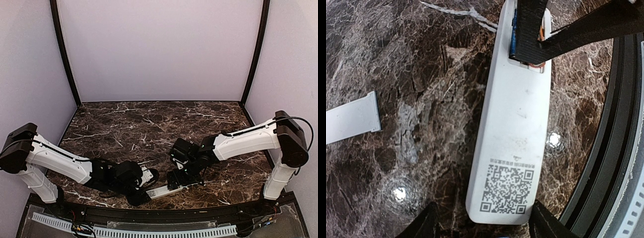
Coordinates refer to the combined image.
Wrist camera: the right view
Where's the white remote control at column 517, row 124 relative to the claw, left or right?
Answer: Right
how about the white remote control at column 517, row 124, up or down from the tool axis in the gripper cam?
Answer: Up
